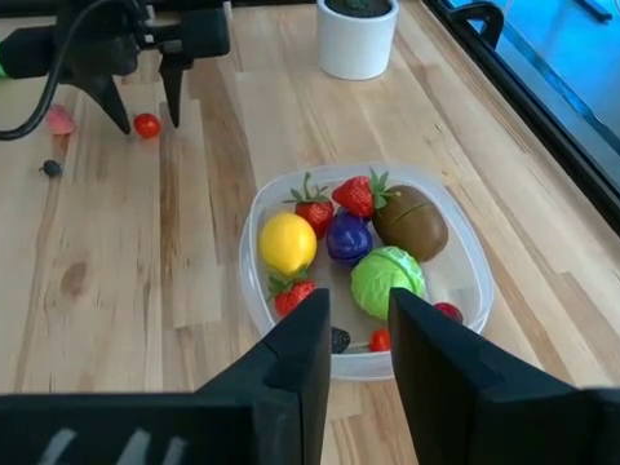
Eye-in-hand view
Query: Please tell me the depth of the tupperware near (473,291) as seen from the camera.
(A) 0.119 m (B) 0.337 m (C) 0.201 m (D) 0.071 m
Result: (B) 0.337 m
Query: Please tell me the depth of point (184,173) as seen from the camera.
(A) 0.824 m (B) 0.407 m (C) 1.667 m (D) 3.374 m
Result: (B) 0.407 m
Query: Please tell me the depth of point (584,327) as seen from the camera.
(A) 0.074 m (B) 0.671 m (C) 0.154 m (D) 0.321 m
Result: (D) 0.321 m
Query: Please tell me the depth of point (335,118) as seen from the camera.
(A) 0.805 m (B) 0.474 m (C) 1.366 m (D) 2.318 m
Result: (B) 0.474 m
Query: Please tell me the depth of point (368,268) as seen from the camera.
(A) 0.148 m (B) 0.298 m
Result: (B) 0.298 m
